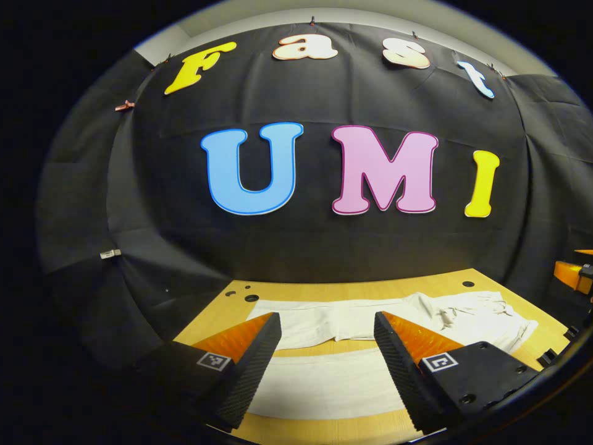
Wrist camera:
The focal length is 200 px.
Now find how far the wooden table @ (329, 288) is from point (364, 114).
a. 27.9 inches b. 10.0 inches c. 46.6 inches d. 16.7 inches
a. 27.9 inches
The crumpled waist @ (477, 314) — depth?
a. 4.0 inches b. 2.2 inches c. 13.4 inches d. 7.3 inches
c. 13.4 inches
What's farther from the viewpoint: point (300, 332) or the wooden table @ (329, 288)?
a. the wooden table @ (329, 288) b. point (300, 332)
a. the wooden table @ (329, 288)
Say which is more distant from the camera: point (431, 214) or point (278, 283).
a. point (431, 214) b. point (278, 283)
b. point (278, 283)
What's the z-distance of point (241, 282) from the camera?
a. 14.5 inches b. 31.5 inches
b. 31.5 inches
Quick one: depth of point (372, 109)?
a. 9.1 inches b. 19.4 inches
b. 19.4 inches
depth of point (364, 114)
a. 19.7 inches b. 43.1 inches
a. 19.7 inches
